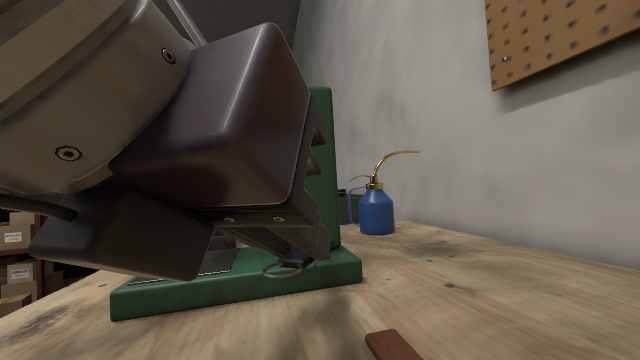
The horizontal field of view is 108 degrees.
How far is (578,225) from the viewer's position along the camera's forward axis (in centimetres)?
30.4

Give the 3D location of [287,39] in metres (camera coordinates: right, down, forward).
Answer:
(-0.368, -1.589, 2.658)

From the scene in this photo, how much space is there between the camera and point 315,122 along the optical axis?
0.090 meters

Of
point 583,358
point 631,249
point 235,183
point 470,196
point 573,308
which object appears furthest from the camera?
point 470,196

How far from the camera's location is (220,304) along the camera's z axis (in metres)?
0.226

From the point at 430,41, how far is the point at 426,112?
0.160 meters

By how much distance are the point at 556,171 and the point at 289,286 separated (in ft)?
1.266

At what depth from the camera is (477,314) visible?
0.189 metres

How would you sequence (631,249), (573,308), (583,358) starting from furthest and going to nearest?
(631,249) → (573,308) → (583,358)

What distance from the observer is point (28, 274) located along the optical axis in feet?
7.001

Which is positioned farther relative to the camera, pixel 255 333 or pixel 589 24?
pixel 589 24

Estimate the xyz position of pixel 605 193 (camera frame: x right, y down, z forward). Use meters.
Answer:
(0.338, 0.016, 0.278)

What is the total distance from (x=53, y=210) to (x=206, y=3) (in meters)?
2.739

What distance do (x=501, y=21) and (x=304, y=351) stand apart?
0.509m

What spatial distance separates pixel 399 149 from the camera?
69.5cm

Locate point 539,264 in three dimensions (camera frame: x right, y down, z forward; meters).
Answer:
(0.268, 0.103, 0.287)

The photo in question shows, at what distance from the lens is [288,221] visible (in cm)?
8.0

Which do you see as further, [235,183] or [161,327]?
[161,327]

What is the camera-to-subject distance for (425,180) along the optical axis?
58.9cm

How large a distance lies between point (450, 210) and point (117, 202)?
568 mm

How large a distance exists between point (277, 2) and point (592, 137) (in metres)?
2.511

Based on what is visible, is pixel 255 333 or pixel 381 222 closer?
pixel 255 333

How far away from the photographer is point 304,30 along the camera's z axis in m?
2.019
